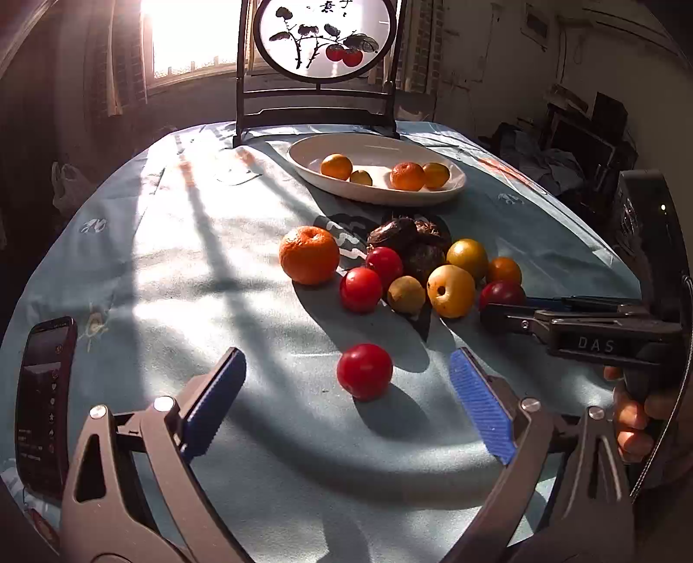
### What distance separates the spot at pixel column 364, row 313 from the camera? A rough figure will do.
185 millimeters

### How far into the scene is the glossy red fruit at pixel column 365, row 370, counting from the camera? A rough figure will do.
130 millimeters

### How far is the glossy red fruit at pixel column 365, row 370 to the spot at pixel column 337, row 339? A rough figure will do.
42 millimeters

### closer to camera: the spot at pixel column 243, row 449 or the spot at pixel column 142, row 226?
the spot at pixel column 243, row 449

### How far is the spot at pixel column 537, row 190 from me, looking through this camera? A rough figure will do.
440 millimeters

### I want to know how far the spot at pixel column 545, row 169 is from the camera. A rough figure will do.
877 millimeters

